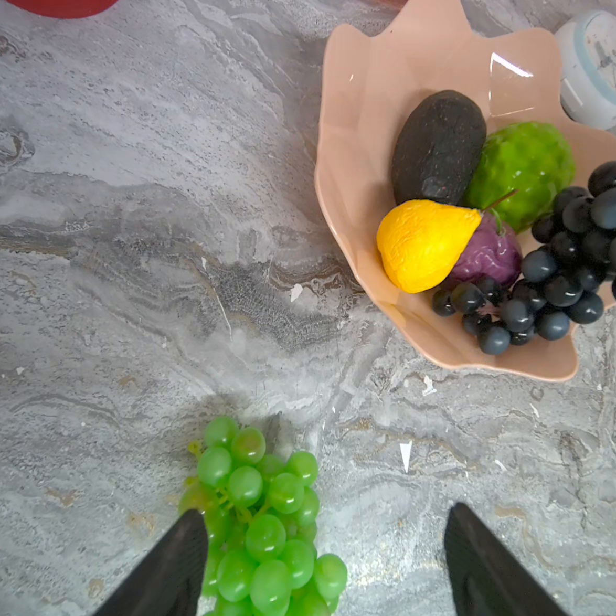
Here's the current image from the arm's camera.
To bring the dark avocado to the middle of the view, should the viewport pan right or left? Right
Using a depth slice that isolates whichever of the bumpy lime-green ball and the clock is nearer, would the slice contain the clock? No
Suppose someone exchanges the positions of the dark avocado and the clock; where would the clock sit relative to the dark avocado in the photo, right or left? Left
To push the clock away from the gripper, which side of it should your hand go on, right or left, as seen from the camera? Left
